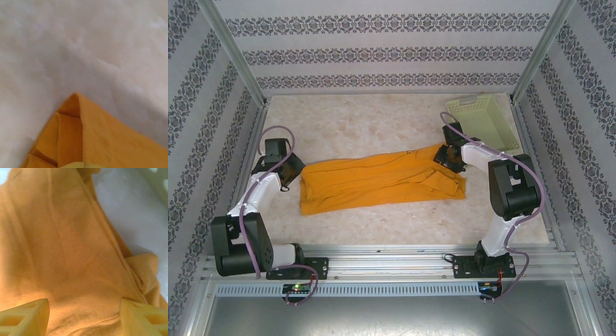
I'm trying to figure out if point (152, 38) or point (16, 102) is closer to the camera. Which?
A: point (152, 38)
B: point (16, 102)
B
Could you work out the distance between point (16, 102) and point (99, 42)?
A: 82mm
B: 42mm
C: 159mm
A
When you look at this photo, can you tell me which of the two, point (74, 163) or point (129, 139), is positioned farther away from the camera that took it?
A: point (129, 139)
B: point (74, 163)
A
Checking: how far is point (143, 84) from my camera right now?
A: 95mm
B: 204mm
B
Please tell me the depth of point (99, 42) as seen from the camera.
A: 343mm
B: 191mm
B
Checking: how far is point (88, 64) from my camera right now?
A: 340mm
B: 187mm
B
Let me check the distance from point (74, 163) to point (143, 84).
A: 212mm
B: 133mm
B
